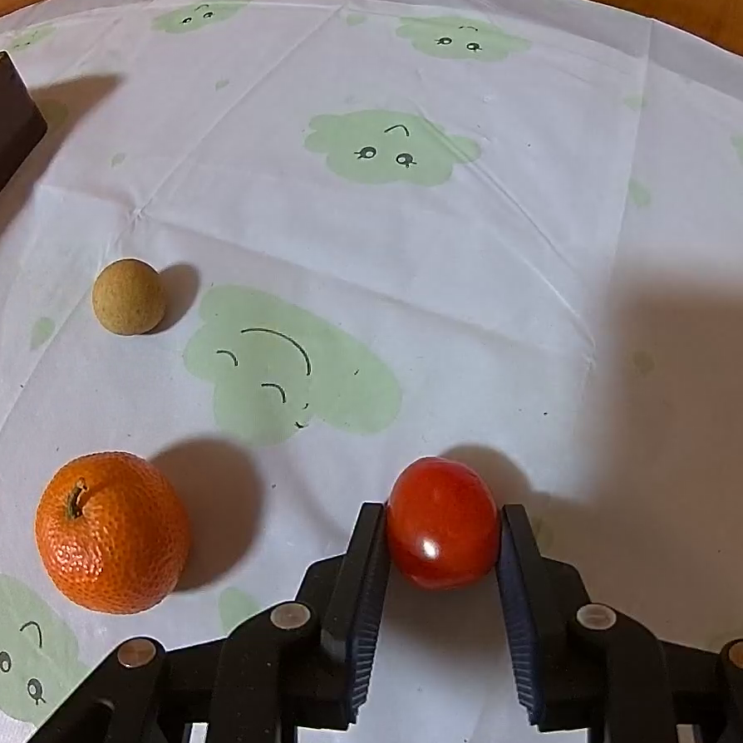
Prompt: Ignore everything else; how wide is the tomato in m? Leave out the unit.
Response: 0.025

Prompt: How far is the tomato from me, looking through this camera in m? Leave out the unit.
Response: 0.109

